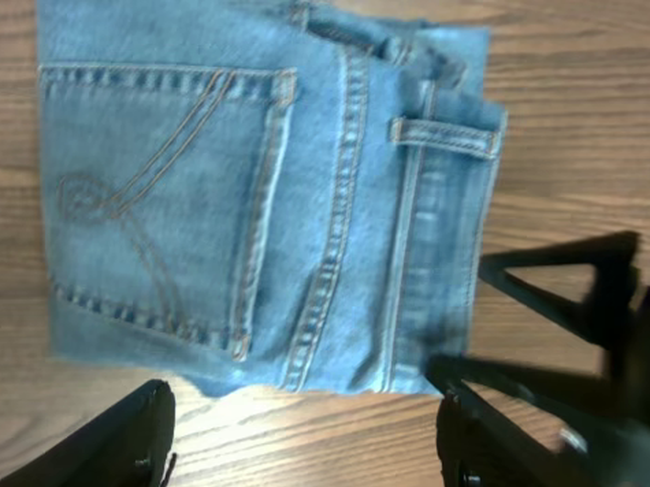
Q: how far from the jeans @ [273, 129] are the gripper tips right now
A: 15.3 cm
